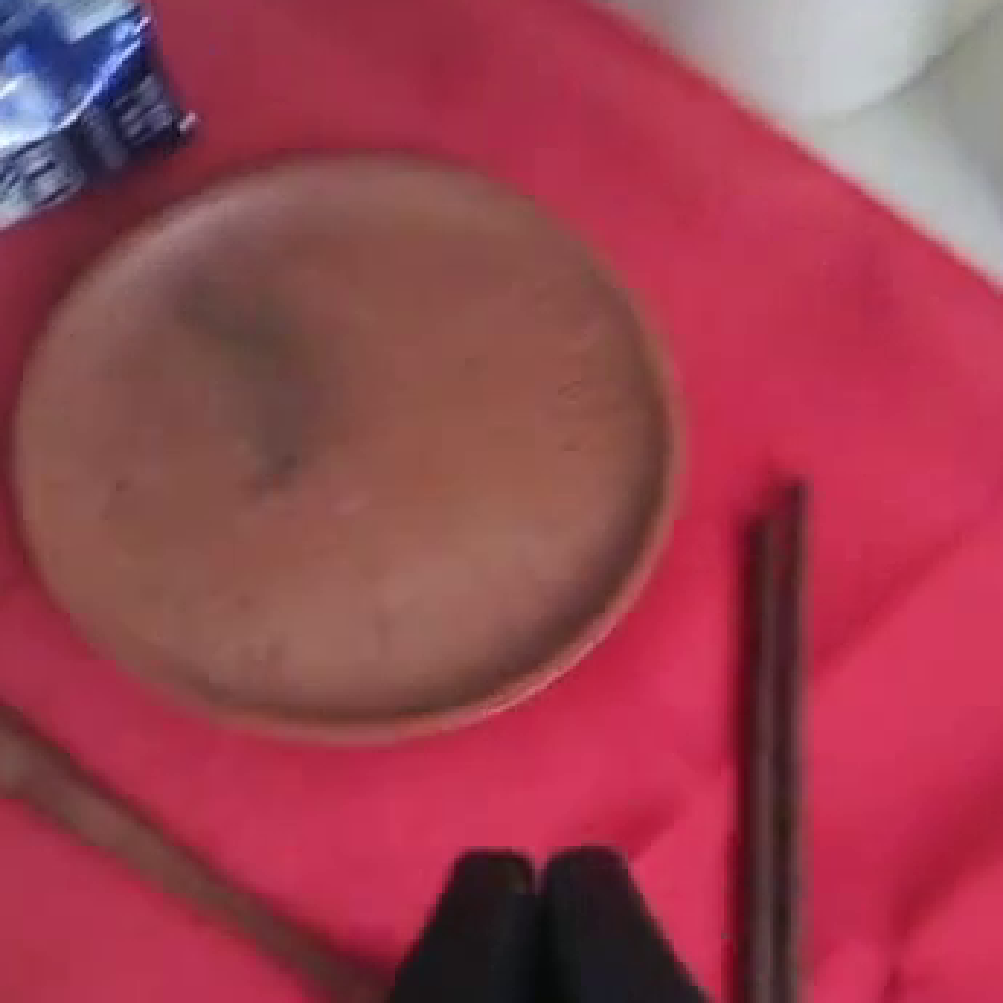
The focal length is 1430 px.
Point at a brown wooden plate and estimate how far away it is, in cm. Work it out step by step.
Pixel: (350, 440)
Opposite edges: (59, 598), (636, 309)
Apparent size = √((636 − 59)² + (598 − 309)²) = 645 px
Actual size ≈ 14.4 cm
Depth = focal length × actual size ÷ apparent size = 1430 × 14.4 ÷ 645 = 31.9 cm
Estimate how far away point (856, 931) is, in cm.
28.6
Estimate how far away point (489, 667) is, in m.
0.30
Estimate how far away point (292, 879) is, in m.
0.29
